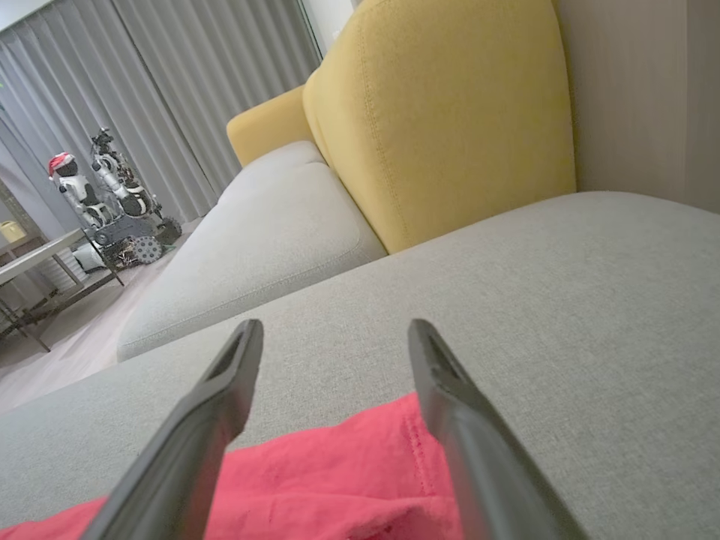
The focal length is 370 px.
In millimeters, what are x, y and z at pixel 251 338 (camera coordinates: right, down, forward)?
(-31, 19, 102)

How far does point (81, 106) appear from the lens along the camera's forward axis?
3162mm

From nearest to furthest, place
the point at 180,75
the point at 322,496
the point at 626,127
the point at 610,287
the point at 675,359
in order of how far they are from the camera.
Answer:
1. the point at 322,496
2. the point at 675,359
3. the point at 610,287
4. the point at 626,127
5. the point at 180,75

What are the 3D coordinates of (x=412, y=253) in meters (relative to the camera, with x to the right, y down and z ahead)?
(0.066, -0.020, 0.482)

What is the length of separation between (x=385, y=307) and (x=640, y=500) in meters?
0.238

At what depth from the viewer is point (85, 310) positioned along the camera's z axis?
2.213 m

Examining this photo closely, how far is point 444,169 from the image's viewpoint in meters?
0.572

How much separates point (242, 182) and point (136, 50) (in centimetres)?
226.6

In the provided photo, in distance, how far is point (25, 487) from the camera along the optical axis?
12.05 inches

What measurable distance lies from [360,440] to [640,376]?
0.170m

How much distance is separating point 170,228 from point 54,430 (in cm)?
298.1

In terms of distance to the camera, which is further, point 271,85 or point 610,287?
point 271,85

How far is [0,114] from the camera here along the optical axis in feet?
9.959

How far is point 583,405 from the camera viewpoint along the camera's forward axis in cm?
21.8

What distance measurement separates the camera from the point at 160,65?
10.335ft

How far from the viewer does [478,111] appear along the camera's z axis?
54.4 centimetres

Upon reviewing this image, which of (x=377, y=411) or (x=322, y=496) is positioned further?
(x=377, y=411)

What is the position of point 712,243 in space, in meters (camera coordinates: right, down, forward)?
(0.288, -0.022, 0.316)

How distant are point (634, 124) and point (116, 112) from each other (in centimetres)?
389.6

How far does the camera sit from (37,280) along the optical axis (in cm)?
269.0

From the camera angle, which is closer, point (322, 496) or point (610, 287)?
point (322, 496)

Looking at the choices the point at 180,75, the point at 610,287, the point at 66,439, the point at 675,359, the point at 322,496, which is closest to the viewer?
the point at 322,496

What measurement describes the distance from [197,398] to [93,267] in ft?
12.574
